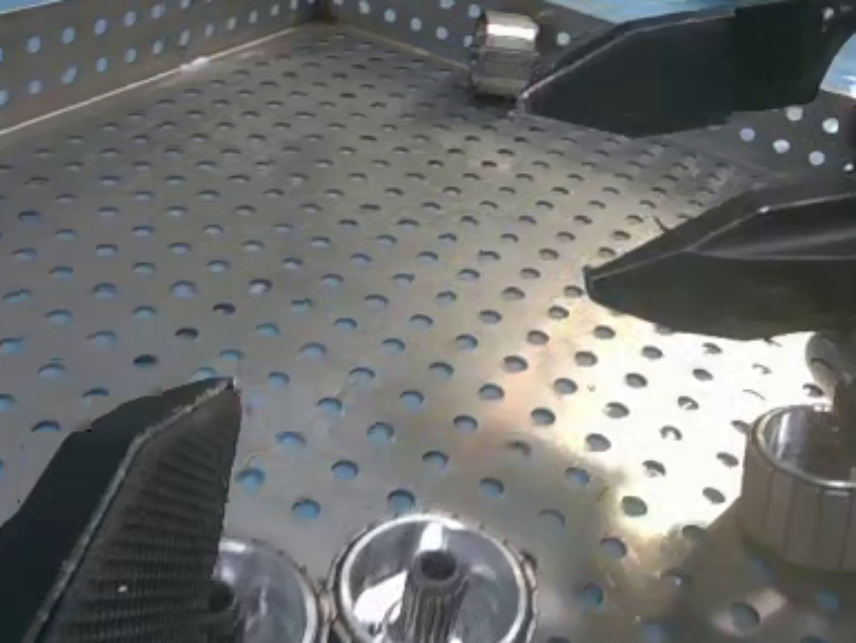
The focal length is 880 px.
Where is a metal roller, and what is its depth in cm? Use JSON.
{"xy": [434, 597], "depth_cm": 14.2}
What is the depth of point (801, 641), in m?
0.173
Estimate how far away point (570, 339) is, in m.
0.246
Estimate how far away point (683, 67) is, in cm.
20.4
